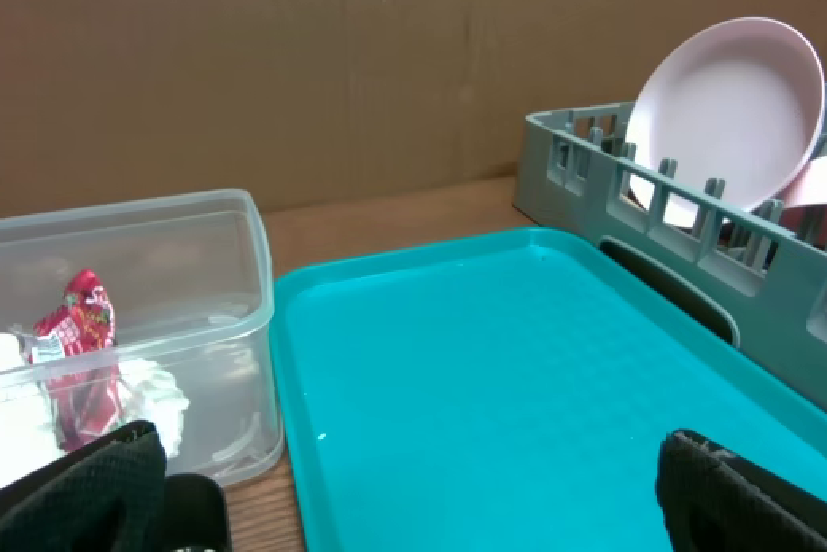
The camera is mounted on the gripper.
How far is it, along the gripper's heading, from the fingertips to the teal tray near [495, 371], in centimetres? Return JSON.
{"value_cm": 22.2}
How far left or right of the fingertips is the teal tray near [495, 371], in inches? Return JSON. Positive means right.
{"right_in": 2.3}
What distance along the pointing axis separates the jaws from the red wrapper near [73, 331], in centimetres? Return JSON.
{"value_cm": 20.8}
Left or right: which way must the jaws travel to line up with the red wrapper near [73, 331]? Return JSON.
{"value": "left"}
